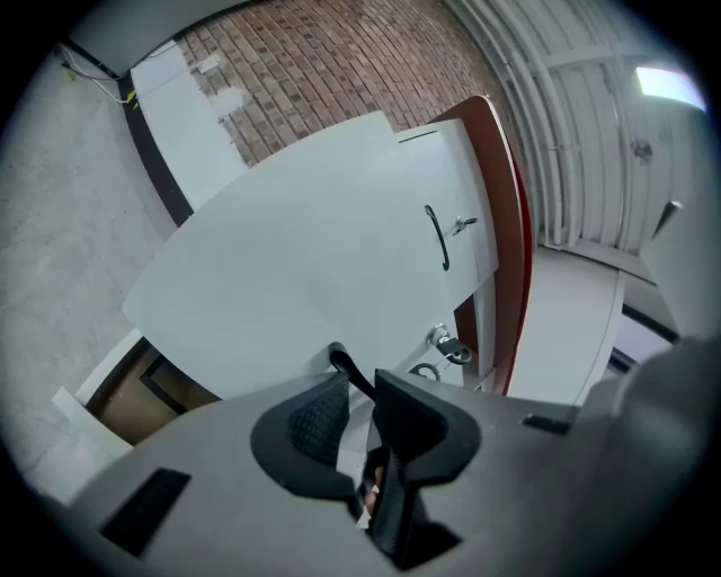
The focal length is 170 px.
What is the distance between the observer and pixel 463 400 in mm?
60

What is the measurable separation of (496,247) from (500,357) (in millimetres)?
437

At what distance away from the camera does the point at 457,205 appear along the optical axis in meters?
0.246

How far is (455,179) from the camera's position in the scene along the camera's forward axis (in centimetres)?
23.0

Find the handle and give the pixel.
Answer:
(343, 365)

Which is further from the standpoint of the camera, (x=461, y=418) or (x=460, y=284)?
(x=460, y=284)

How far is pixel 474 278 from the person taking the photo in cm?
31.7

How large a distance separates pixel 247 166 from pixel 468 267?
820 mm

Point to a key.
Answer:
(448, 343)

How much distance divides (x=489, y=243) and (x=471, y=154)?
18.1 centimetres

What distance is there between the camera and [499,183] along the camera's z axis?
22.5 centimetres

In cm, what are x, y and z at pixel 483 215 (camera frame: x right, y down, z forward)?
(24.2, -13.8, 27.3)

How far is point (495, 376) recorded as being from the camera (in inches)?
22.75

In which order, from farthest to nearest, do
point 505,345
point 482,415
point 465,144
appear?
point 505,345 → point 465,144 → point 482,415

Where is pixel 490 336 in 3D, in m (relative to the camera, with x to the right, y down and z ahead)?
(0.427, 0.162, 0.462)

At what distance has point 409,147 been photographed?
0.191 m

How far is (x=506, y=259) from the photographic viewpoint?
30.7 centimetres

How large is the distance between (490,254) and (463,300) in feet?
0.395
